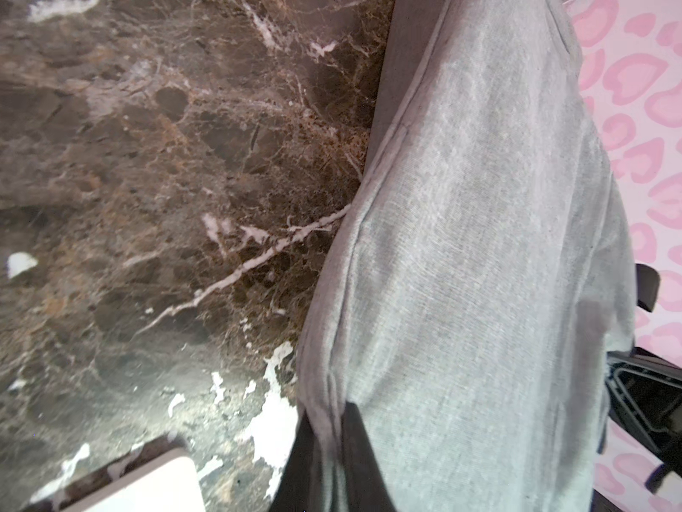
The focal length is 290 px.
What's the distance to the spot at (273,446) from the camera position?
214 mm
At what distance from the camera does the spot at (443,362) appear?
119 mm
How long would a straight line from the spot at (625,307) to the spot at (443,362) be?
235 mm
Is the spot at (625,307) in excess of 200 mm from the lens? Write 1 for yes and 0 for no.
1
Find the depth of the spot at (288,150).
204 mm
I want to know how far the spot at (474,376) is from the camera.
130 mm
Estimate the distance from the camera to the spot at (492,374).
139 mm
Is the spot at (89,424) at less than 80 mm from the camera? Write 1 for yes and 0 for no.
0
